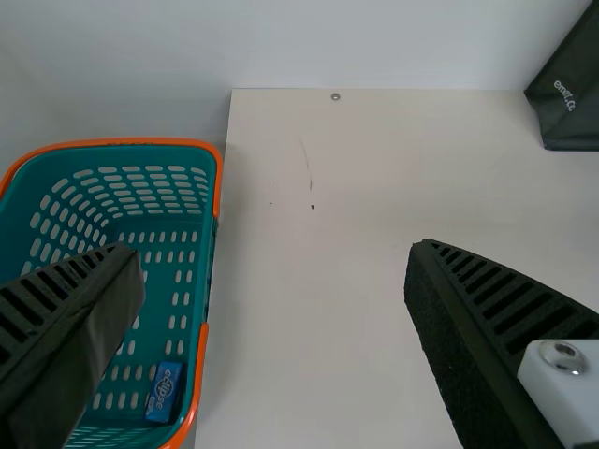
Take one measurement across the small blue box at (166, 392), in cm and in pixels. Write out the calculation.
True size: about 3.8 cm
Endpoints: (150, 388), (176, 395)
Size in pixels = sqrt((176 - 150)^2 + (395 - 388)^2) = 27 px
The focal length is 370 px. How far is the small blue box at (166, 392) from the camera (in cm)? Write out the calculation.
Distance from the camera = focal length * true size / size in pixels = 370 * 3.8 / 27 = 52.1 cm
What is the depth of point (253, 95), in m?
0.60
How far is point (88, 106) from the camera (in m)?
0.64
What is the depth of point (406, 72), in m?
0.58
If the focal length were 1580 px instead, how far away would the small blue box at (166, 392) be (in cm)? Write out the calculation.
Distance from the camera = focal length * true size / size in pixels = 1580 * 3.8 / 27 = 222.4 cm
